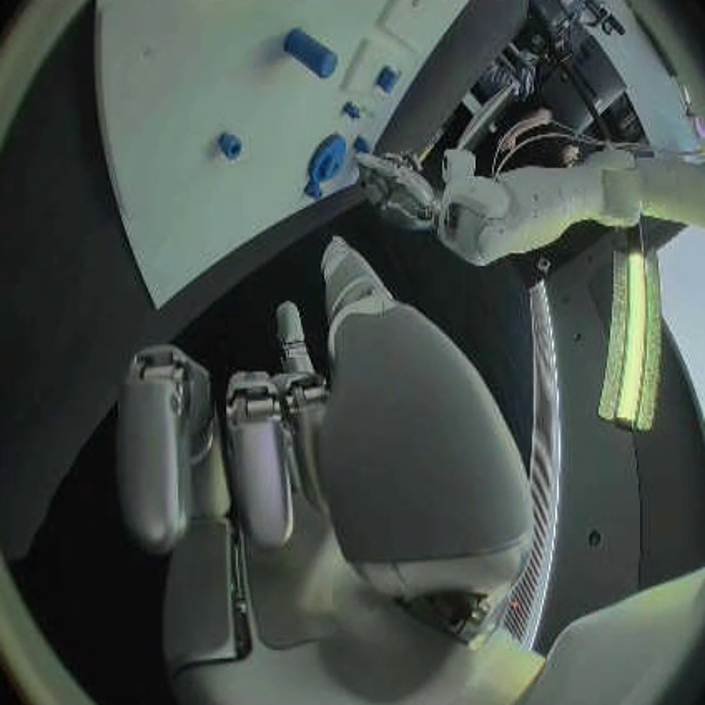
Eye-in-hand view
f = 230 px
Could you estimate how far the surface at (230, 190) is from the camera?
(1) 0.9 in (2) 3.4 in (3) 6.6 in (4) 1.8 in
(3) 6.6 in
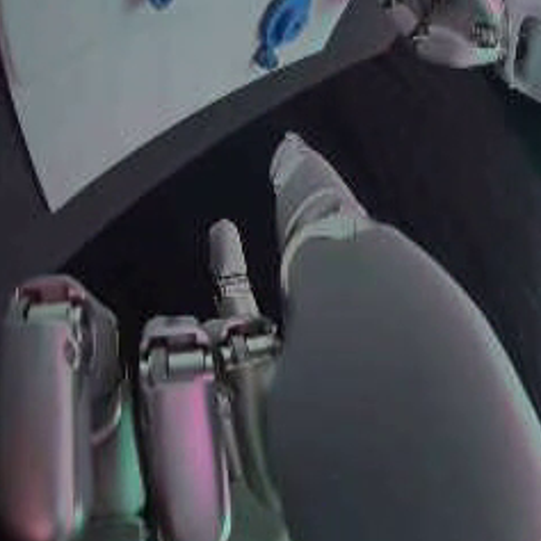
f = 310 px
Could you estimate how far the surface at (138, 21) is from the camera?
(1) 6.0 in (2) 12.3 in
(1) 6.0 in
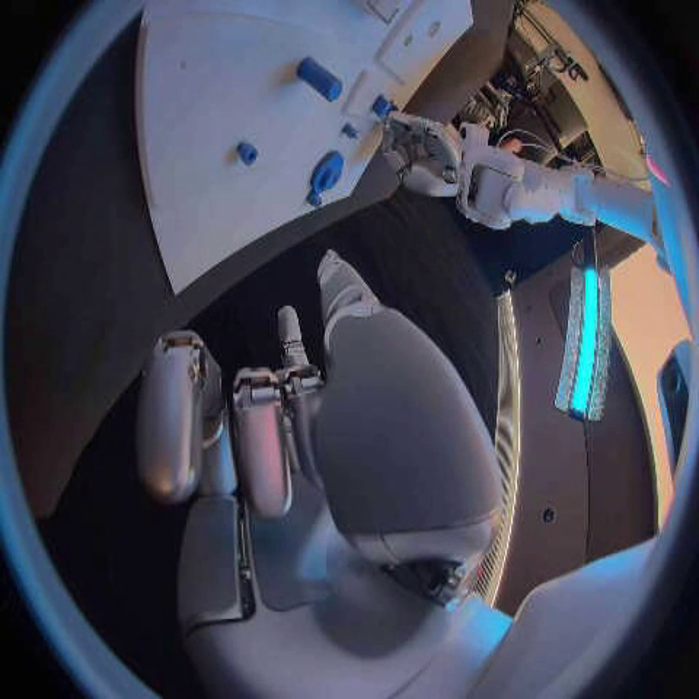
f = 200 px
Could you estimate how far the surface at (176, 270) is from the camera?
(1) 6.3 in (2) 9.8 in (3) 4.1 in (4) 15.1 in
(1) 6.3 in
